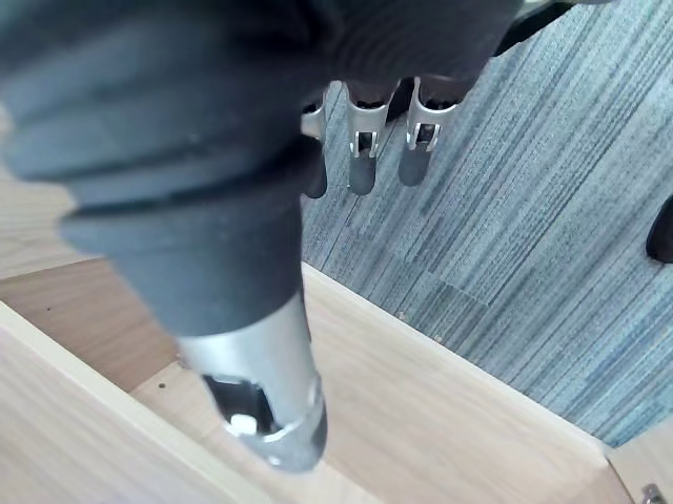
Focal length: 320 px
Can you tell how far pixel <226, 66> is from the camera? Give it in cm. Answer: 3.5 cm
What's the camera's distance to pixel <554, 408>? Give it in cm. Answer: 61.9 cm
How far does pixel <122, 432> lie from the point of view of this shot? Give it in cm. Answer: 26.6 cm
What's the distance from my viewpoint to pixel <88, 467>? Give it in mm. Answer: 290 mm
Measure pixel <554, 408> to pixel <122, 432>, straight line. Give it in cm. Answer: 72.4 cm
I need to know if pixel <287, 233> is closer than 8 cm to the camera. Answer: Yes
